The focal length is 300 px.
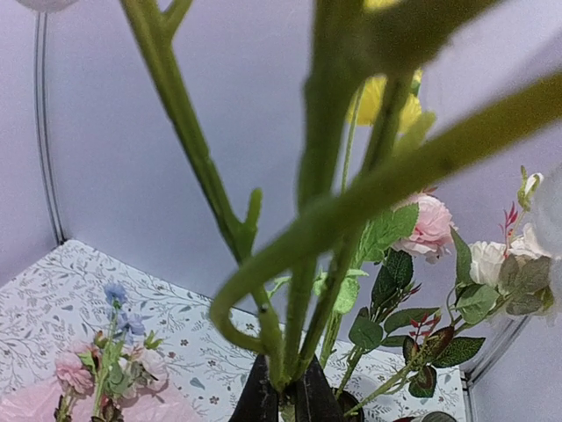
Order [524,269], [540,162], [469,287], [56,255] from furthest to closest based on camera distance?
[56,255]
[540,162]
[469,287]
[524,269]

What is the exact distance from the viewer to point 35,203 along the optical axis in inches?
25.43

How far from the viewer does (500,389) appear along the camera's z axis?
16.90 inches

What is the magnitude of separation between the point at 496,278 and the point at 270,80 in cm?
39.7

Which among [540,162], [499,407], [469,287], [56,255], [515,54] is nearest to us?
[469,287]

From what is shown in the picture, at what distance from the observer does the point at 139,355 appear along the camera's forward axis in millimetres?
423

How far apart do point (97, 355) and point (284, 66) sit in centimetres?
58.9

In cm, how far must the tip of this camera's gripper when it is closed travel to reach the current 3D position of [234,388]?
46.8

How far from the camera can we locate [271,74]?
1.401 ft

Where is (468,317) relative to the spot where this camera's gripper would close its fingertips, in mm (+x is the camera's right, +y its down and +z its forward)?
(142, 31, 96)

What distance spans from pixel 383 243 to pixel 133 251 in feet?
2.111

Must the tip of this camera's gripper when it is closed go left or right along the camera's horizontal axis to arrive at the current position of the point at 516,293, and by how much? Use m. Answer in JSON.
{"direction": "right", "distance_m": 0.163}

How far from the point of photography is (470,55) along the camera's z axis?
1.090 feet

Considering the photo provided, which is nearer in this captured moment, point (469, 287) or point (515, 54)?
point (469, 287)

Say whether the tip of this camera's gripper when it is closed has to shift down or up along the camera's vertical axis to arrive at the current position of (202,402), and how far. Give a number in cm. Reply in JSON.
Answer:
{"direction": "down", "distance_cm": 27.9}

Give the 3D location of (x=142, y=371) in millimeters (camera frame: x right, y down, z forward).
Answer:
(-226, 262, 400)

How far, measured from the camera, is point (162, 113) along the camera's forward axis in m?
0.505

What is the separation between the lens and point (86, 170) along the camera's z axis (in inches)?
24.46

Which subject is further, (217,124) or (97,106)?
(97,106)

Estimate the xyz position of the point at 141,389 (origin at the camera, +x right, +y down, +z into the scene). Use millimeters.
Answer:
(-246, 315, 421)

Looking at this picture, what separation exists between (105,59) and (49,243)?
1.950 ft

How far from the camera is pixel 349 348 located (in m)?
0.585

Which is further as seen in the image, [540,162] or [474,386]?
[474,386]

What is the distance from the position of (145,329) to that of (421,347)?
532 mm

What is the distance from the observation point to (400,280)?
0.252 m

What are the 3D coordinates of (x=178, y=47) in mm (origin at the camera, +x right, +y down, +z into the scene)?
(-179, -280, 445)

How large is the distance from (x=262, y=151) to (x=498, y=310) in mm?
403
